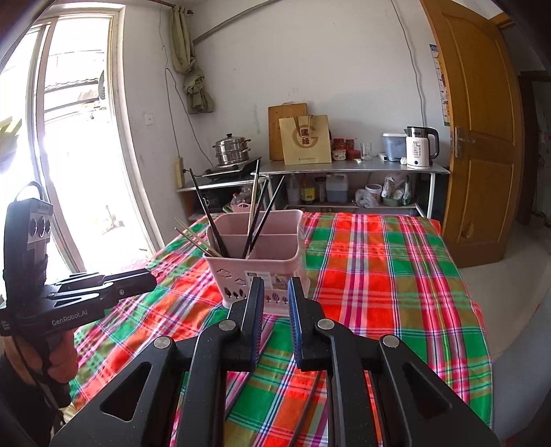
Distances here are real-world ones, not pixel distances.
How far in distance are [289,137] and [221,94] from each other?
0.822 m

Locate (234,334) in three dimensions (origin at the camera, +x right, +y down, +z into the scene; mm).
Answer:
(-15, 39, 73)

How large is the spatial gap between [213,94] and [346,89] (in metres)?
1.110

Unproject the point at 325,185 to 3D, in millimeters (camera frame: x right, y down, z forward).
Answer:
(381, -333, 1506)

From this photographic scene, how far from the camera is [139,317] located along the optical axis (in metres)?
0.340

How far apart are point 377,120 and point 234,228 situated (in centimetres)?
144.1

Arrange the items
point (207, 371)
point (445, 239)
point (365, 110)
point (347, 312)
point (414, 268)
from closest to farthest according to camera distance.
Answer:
1. point (207, 371)
2. point (347, 312)
3. point (414, 268)
4. point (445, 239)
5. point (365, 110)

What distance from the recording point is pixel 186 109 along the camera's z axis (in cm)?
144.1

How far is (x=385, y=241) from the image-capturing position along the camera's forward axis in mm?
451

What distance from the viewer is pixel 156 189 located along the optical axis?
4.348ft

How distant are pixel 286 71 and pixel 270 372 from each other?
176.0 centimetres

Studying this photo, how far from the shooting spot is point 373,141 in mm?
1331

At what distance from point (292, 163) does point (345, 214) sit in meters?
0.847

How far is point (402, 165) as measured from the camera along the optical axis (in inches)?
41.58

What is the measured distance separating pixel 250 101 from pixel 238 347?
1.797 m

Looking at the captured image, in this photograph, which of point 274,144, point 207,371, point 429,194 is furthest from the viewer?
point 274,144

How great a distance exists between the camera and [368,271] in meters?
0.376

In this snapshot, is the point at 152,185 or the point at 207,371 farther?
the point at 152,185

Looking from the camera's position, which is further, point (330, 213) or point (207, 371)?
point (330, 213)

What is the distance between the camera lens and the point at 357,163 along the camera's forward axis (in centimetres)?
121.3

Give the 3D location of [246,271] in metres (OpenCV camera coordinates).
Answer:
(-0.040, 0.058, 0.299)

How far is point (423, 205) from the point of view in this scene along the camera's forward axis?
1.175 m

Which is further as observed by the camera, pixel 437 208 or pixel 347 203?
pixel 347 203
